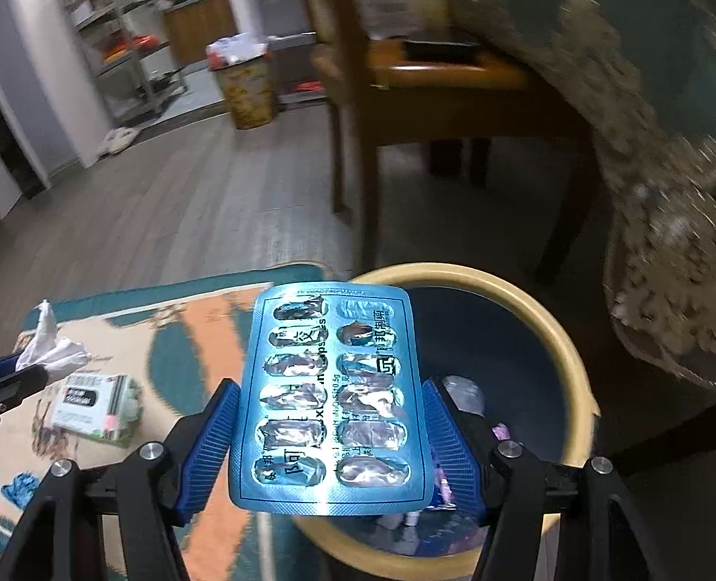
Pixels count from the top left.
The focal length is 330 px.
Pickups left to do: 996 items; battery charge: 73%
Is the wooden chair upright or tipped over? Upright
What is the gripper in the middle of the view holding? It is holding a blue and silver blister pack.
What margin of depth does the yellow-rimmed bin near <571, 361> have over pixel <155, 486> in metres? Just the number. 0.172
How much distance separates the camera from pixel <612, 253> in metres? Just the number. 0.232
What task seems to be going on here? Throwing away trash
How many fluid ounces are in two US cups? 16 fluid ounces
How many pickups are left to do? There are 996 items left to pick up.
